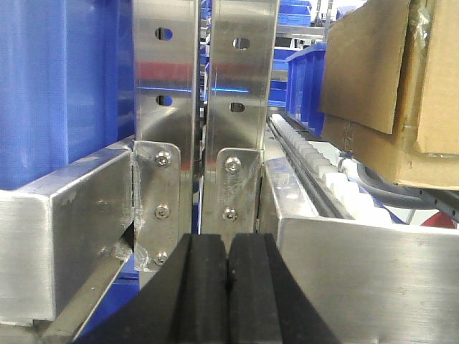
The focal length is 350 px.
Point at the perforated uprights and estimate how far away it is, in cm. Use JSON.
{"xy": [237, 79], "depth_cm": 26.6}
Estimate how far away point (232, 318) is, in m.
0.073
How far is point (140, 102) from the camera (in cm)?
27.2
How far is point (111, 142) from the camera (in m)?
0.319
